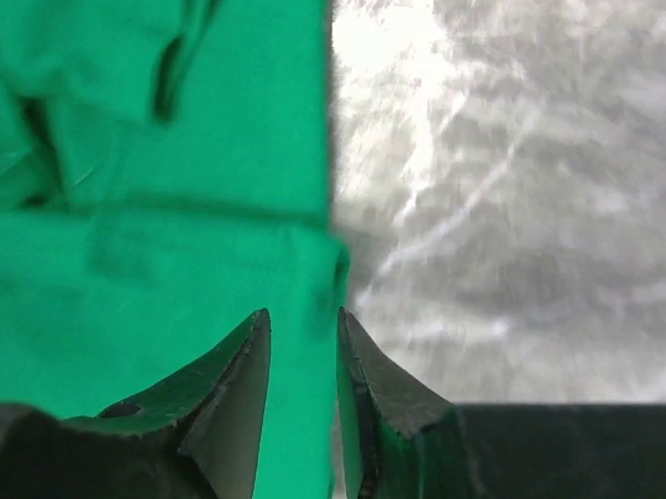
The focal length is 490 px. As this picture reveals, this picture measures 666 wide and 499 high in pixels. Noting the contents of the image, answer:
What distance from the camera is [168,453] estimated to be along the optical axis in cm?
5.5

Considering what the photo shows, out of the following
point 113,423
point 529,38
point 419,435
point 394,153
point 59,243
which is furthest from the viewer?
point 59,243

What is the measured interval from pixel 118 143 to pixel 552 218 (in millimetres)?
166

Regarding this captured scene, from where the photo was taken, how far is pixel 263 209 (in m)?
0.185

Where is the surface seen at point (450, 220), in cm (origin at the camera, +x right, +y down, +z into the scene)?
(4.2, -1.0, 17.6)

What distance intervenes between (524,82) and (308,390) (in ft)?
0.452

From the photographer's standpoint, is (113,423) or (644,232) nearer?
(113,423)

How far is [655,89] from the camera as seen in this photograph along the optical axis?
0.150 m

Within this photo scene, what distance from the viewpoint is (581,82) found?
0.153 m

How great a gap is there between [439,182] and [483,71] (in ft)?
0.126

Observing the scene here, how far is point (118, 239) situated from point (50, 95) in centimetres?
6.1

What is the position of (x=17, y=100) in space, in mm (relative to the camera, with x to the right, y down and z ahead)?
(-125, -59, 189)

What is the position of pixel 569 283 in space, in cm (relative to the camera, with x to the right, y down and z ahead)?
(8.4, 1.2, 17.4)

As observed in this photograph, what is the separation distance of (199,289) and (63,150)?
0.265 feet

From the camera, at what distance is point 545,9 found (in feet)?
0.491

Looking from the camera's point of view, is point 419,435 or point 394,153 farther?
point 394,153

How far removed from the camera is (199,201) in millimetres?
190

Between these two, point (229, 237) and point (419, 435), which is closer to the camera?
point (419, 435)

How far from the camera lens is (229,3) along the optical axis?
0.546 feet

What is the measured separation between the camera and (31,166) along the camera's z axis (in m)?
0.195

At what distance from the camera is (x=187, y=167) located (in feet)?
0.617

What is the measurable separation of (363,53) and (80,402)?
206 mm

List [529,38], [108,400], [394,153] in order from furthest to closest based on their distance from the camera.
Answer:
1. [108,400]
2. [394,153]
3. [529,38]
